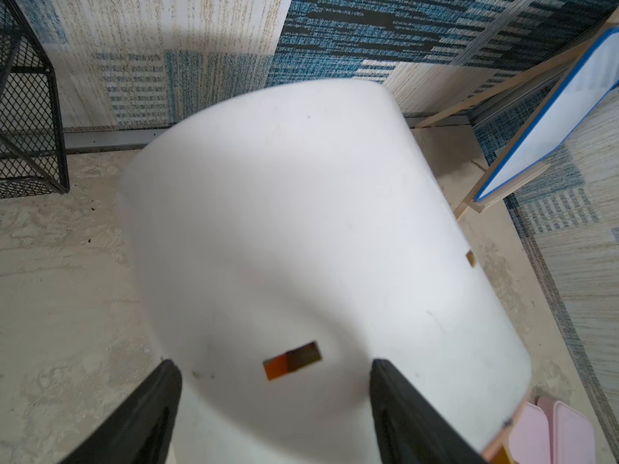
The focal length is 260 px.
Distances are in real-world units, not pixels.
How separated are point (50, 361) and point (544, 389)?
731 mm

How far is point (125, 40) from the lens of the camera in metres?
0.229

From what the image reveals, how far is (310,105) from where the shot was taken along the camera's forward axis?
0.407 ft

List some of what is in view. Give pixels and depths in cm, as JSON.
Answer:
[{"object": "white cabinet", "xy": [300, 220], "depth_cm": 10.8}]

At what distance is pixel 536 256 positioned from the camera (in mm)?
644

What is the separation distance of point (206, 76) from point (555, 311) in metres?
0.806

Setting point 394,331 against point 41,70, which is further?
point 41,70

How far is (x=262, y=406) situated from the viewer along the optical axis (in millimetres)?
97

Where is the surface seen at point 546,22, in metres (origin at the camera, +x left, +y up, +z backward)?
(-0.361, 0.303, -0.442)

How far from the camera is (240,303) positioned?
0.101 meters

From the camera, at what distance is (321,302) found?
0.102 m

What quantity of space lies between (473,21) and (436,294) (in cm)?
43.4

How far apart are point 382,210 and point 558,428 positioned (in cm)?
56.7

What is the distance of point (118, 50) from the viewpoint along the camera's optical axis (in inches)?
9.23

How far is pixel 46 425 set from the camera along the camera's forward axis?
0.218 metres

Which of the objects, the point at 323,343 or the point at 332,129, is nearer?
the point at 323,343

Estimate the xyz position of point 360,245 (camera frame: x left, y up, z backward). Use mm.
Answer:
(-20, -5, -112)

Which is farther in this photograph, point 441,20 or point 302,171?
point 441,20
